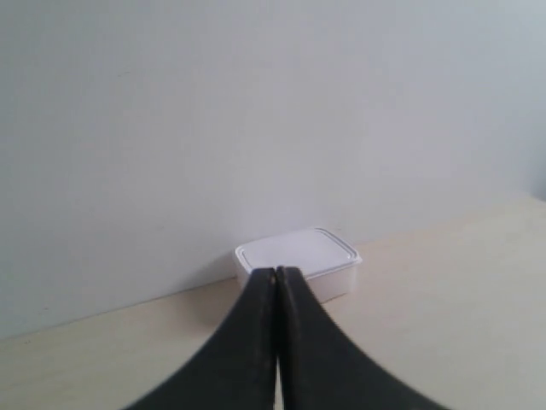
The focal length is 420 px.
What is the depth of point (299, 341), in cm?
7.9
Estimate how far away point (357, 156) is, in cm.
73.0
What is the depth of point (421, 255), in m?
0.776
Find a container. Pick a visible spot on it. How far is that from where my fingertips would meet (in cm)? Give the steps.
Where the fingertips would meet: pixel (277, 298), depth ≈ 12.0 cm
Container: pixel (303, 257), depth ≈ 66.1 cm
Ahead = object depth − fingertip depth = 66.1 − 12.0 = 54.1 cm
Right of the fingertips ≈ 4.8 cm
Down from the fingertips ≈ 8.1 cm
Straight-line distance = √(ahead² + right² + down²) = √(54.1² + 4.8² + 8.1²) = 54.9 cm
